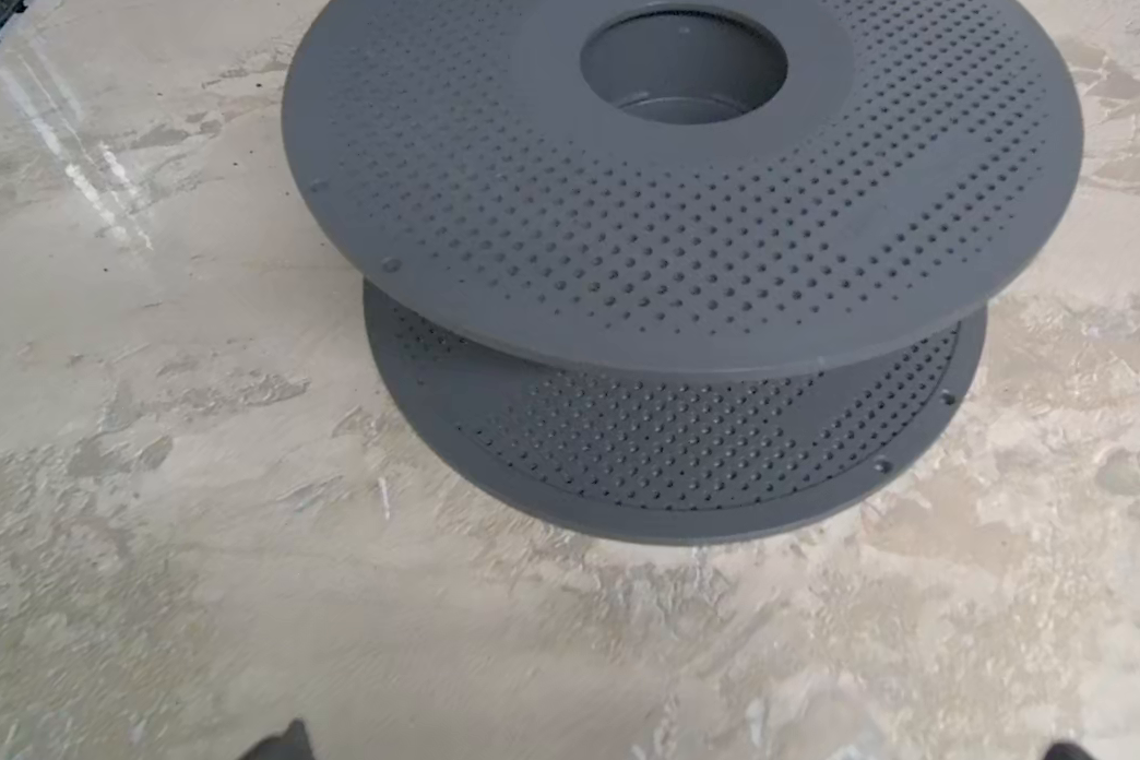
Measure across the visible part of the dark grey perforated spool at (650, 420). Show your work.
Physical span ≈ 14.8 cm
Edges: (403, 411), (940, 432)
Span in the image = √((940 − 403)² + (432 − 411)²) = 537 px
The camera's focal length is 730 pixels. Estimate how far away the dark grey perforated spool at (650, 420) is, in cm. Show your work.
Distance = focal length × physical span ÷ span in the image = 730 × 14.8 ÷ 537 = 20.1 cm
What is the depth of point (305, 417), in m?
0.204
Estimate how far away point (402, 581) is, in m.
0.177
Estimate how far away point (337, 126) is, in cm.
17.1
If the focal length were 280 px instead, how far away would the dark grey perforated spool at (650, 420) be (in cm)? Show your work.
Distance = focal length × physical span ÷ span in the image = 280 × 14.8 ÷ 537 = 7.7 cm
